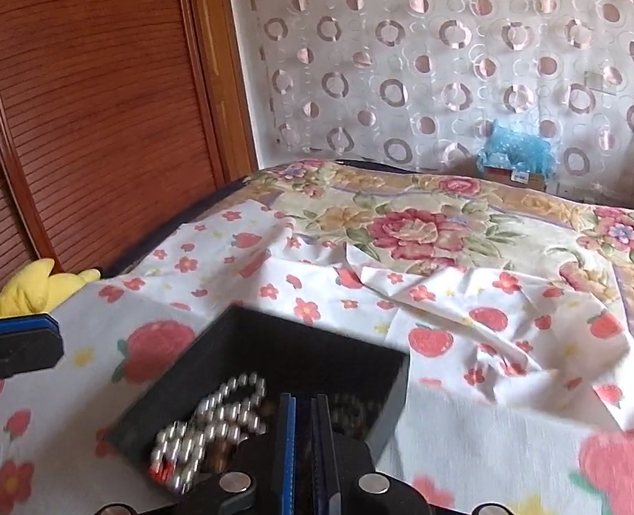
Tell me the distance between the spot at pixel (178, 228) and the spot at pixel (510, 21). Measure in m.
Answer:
About 1.69m
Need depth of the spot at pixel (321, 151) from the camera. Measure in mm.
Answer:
About 2196mm
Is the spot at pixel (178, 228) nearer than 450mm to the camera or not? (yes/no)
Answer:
No
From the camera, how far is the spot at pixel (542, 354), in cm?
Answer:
About 57cm
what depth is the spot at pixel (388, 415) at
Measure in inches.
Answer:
About 7in
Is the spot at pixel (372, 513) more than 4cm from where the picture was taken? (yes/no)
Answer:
Yes
